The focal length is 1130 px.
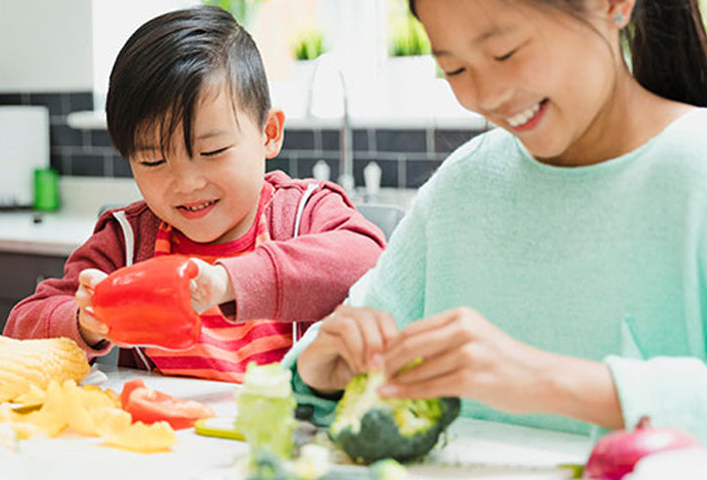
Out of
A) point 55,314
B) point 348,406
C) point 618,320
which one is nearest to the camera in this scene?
point 348,406

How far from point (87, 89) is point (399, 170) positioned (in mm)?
1266

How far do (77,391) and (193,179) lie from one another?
0.49 meters

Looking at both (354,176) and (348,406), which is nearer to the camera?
(348,406)

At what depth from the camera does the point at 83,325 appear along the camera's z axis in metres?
1.48

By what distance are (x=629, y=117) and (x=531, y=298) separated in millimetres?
241

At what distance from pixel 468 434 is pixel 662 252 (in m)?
0.30

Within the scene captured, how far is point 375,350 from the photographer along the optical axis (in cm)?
110

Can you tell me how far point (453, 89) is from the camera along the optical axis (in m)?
1.21

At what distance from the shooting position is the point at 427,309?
1.44 metres

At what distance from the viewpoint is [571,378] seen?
1019mm

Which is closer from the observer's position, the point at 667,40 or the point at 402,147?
the point at 667,40

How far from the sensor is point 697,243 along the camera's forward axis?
46.5 inches

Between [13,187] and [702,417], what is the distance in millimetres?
3317

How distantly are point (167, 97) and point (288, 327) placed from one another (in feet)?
1.30

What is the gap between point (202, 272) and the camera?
1.45 metres

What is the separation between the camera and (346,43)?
3.65 meters

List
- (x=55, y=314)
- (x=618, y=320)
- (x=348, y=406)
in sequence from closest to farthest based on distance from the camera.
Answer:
(x=348, y=406) < (x=618, y=320) < (x=55, y=314)

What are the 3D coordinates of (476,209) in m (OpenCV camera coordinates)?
(0.16, -0.04, 1.43)

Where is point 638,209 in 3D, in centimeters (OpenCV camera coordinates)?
(32, -3, 126)

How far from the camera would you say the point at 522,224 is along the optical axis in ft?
4.50

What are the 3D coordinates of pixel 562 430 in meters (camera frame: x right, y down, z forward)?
(0.23, 0.21, 1.24)

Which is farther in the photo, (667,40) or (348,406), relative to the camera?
(667,40)
